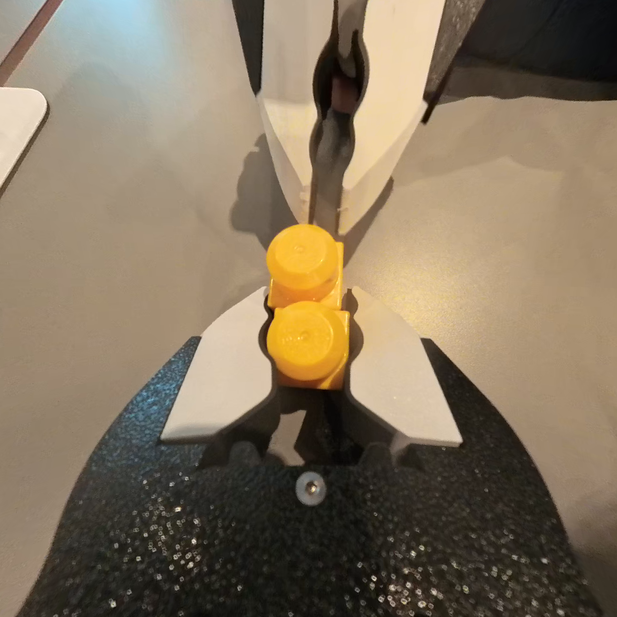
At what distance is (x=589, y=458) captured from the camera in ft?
0.38

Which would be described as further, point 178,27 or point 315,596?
point 178,27

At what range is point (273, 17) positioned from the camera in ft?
0.32

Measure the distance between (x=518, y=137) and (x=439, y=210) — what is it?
3.00 inches

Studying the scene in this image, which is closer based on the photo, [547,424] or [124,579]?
[124,579]

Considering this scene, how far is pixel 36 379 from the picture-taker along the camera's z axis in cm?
14.9

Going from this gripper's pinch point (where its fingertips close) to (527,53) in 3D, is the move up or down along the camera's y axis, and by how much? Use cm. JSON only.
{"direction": "up", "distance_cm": 16.2}

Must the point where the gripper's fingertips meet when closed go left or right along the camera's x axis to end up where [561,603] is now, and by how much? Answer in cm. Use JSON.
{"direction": "right", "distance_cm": 3.7}

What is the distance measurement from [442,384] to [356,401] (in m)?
0.03

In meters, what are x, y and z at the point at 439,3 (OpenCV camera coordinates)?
(0.045, -0.103, 0.088)

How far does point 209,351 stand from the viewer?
0.284 ft

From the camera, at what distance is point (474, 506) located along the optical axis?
5.1cm

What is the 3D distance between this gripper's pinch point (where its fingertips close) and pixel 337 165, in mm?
94

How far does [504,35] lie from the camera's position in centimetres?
17.1

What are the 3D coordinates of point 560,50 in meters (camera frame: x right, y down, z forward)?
(0.163, -0.166, 0.167)

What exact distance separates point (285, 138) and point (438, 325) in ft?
0.38

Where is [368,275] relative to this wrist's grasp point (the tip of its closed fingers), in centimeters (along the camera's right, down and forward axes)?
(3.4, -1.0, 0.6)

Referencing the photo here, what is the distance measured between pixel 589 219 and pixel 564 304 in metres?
0.06

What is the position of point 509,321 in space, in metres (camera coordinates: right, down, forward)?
(0.105, 0.007, 0.135)

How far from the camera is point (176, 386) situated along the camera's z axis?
7.5cm

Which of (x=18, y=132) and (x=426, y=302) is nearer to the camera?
(x=426, y=302)

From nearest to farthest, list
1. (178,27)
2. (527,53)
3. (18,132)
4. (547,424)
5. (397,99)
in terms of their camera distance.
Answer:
(397,99) → (547,424) → (527,53) → (18,132) → (178,27)

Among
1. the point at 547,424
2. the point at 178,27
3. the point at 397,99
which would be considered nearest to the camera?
the point at 397,99

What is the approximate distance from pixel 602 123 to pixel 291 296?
233 millimetres

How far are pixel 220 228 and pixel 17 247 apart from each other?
0.14m

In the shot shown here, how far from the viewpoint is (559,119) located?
0.17 metres

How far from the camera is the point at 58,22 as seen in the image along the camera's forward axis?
25.2 centimetres
